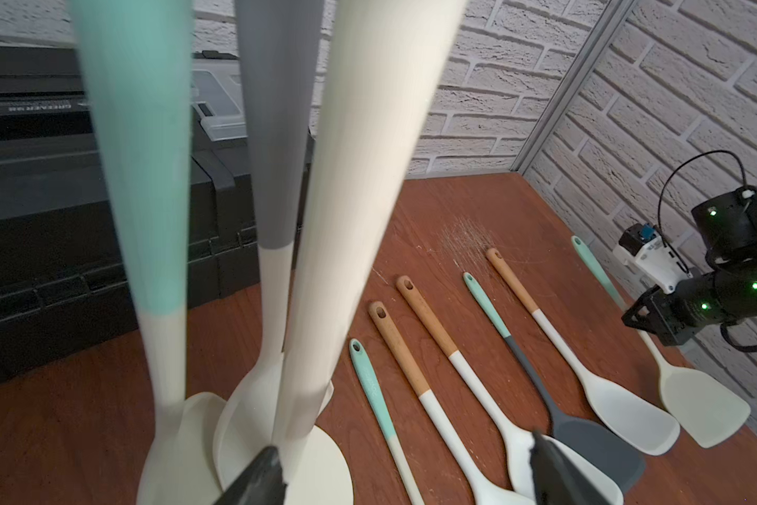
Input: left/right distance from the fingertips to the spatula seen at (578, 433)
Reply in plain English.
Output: Centering the tool tip on the spatula seen at (578, 433) calls for a sideways translation of 8.3 inches to the right.
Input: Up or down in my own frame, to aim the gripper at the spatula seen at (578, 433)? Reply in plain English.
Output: For pointing at the spatula seen at (578, 433), the required vertical shift in the gripper frame is down.
